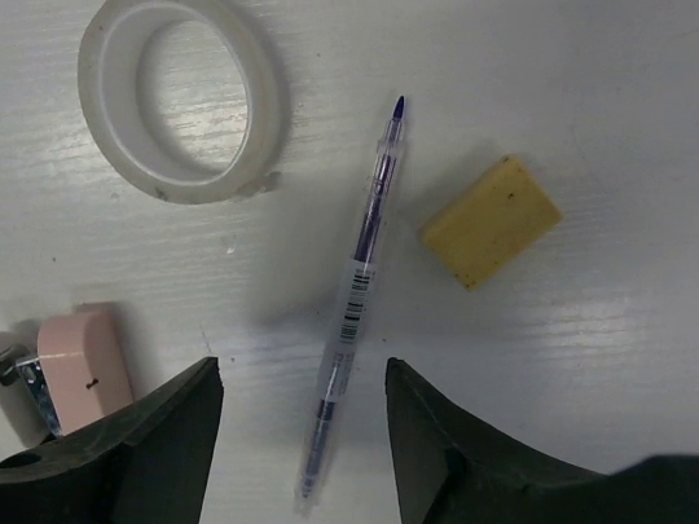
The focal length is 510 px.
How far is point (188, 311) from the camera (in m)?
0.167
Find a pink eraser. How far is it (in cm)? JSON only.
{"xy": [79, 349], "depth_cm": 15.2}
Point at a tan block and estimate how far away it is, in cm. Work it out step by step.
Pixel: (505, 212)
Edge pixels: (442, 260), (537, 184)
Span in the image = √((537 - 442)² + (260 - 184)²) = 122 px
True span ≈ 3.1 cm
Depth = focal length × true span / span in the image = 510 × 3.1 / 122 = 13.0 cm
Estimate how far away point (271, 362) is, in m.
0.171
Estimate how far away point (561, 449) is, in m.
0.174
